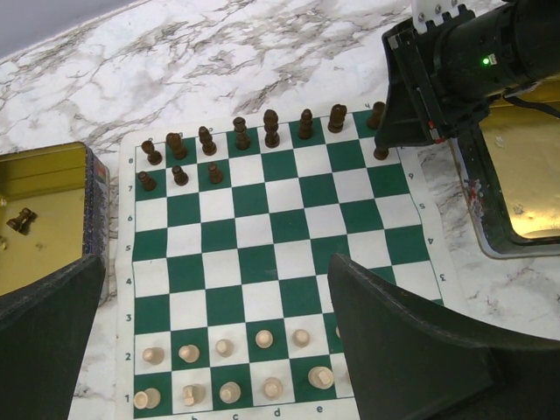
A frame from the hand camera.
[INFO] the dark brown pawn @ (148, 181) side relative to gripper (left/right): Left.
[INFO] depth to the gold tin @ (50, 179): 44.9cm.
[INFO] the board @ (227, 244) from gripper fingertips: 24.8cm.
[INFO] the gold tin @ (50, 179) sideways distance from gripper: Left: 20.8cm.
